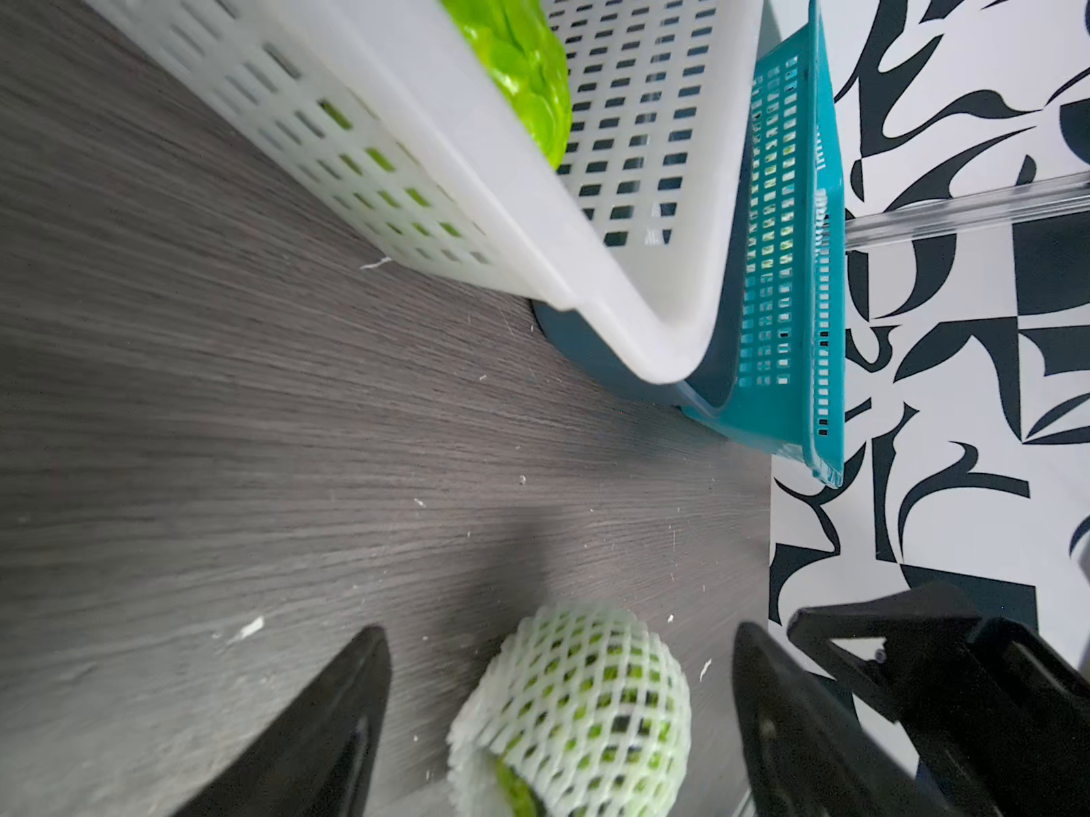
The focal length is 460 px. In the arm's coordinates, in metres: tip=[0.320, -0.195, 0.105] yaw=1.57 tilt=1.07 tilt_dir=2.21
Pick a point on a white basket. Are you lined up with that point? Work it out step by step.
White basket: pixel (469, 177)
Where the gripper would land if lowered straight down: (326, 578)
Offset right in the image ≈ -0.043 m, after correcting for the viewing angle (in raw pixels, the point is right of the landing spot)
Offset up in the image ≈ 0.072 m
Image right, in the arm's axes = (cos(yaw), sin(yaw)) = (cos(1.57), sin(1.57)) = (0.001, 1.000)
Image up, in the arm's axes = (-sin(yaw), cos(yaw)) = (-1.000, 0.001)
Move = offset right × image right + offset up × image up = -0.043 × (0.001, 1.000) + 0.072 × (-1.000, 0.001) = (-0.072, -0.043) m
Target = tip + move = (0.320, -0.195) + (-0.072, -0.043) = (0.248, -0.238) m
Length of the move = √((-0.072)² + (-0.043)²) = 0.084 m
Lined up (within 0.02 m)? 0.084 ≥ 0.02, so no
